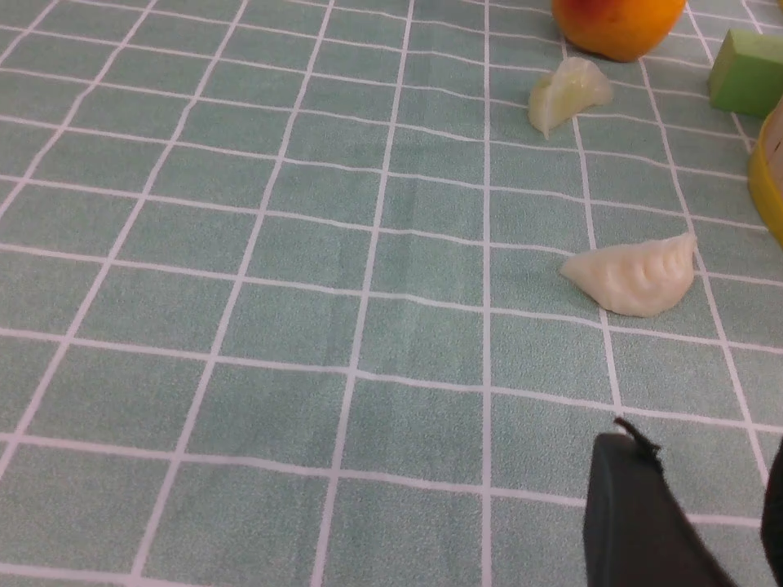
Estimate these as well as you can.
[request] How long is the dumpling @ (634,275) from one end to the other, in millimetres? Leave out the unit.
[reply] 47
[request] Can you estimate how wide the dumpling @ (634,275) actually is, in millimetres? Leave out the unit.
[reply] 30
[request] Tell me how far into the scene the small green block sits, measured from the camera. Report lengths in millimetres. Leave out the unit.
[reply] 401
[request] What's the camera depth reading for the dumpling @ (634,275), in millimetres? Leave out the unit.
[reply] 292
